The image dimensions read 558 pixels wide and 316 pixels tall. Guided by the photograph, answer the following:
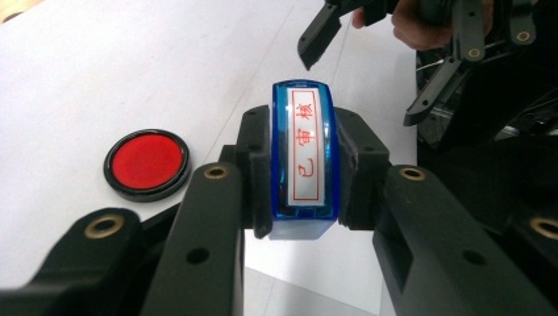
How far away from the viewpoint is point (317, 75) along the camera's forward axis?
1.168 ft

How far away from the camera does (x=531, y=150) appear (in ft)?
1.054

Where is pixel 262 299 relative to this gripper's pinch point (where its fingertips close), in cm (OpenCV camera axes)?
(-1.6, 10.5, 9.4)

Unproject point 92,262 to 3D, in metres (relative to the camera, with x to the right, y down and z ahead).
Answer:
(-0.034, 0.019, 0.052)

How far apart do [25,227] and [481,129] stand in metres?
0.521

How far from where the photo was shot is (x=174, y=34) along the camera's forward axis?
366 millimetres

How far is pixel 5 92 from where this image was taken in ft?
0.915

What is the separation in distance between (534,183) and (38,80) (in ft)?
1.720

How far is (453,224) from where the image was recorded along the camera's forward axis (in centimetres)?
6.1

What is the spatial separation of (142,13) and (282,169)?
1.300 feet

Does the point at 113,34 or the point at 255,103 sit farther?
the point at 113,34

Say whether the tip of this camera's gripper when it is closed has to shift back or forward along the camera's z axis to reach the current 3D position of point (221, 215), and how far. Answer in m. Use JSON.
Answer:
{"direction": "back", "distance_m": 0.044}

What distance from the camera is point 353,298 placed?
21.0 centimetres

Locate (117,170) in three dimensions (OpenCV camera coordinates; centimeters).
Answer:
(-13.2, 1.0, 23.2)

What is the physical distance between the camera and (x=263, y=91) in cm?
32.7

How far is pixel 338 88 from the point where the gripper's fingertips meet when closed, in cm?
26.1

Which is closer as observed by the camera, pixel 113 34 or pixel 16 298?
pixel 16 298

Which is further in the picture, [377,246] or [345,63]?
[345,63]

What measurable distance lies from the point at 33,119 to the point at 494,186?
1.495 ft

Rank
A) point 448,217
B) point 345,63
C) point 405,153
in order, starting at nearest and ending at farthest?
1. point 448,217
2. point 405,153
3. point 345,63

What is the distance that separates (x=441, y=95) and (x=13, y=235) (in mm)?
309

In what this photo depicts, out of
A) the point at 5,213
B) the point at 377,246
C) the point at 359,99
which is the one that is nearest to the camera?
the point at 377,246

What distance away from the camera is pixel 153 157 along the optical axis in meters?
0.244

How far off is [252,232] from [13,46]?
34.2 cm

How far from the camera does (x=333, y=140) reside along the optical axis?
0.100m

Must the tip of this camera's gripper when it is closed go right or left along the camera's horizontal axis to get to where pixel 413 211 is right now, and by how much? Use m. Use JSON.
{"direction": "right", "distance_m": 0.026}

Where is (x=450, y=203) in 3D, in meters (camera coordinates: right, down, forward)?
(0.041, 0.011, 0.068)
